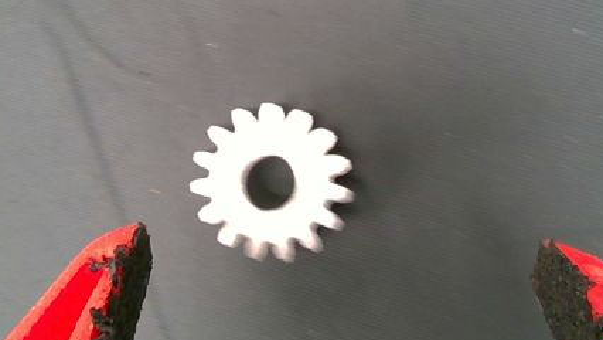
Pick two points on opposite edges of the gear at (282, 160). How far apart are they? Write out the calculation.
Actual size: about 3.7 cm
Opposite edges: (245, 238), (305, 112)
Size in pixels = sqrt((305 - 245)^2 + (238 - 112)^2) = 140 px
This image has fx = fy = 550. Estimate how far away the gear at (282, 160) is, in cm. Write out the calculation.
Distance = focal length * actual size / size in pixels = 550 * 3.7 / 140 = 14.5 cm
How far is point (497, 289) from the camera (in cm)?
15.9
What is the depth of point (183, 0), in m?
0.167
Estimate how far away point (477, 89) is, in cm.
15.8
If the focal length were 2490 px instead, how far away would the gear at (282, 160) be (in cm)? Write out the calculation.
Distance = focal length * actual size / size in pixels = 2490 * 3.7 / 140 = 65.8 cm
